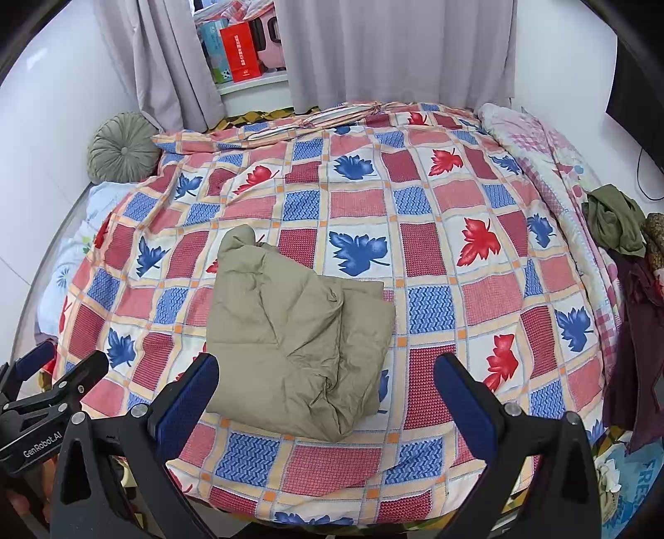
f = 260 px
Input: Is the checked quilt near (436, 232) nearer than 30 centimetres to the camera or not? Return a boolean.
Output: False
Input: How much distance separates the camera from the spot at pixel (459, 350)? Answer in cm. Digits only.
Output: 43.5
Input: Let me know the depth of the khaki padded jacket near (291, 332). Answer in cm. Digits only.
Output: 38.5
